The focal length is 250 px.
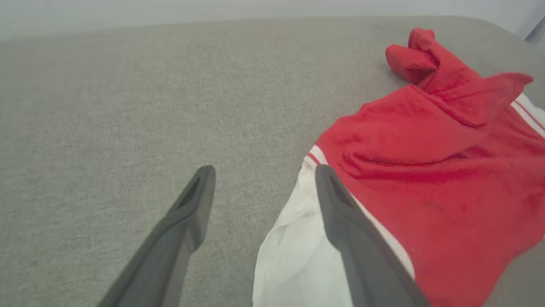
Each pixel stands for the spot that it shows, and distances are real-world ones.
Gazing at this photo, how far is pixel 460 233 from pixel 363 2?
2.021ft

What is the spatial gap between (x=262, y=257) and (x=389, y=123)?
160mm

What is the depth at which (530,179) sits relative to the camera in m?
0.217

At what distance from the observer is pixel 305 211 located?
194mm

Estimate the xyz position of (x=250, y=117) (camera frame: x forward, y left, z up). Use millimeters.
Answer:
(249, 22, 35)

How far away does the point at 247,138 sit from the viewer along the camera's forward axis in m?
0.232

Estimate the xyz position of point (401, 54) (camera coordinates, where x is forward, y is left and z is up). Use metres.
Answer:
(0.288, -0.149, 0.115)

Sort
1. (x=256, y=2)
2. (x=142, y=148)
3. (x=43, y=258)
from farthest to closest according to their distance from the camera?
(x=256, y=2) → (x=142, y=148) → (x=43, y=258)

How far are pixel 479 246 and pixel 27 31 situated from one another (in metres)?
0.760

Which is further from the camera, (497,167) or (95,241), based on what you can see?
(497,167)

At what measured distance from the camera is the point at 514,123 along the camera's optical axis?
0.885ft

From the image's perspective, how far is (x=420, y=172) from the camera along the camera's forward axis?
0.210 metres

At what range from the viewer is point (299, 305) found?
160mm

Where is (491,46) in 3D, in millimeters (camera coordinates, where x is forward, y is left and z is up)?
(420, -380, 186)

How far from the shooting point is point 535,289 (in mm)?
189

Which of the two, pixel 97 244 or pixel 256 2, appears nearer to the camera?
pixel 97 244

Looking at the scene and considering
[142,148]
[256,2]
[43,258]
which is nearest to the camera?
[43,258]

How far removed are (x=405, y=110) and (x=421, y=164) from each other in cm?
5.8

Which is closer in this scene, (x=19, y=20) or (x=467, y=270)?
(x=467, y=270)

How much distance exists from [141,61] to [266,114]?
0.549 ft

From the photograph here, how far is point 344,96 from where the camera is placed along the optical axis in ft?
0.927

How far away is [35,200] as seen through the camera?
18.1 centimetres

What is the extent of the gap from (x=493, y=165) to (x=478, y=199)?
41mm
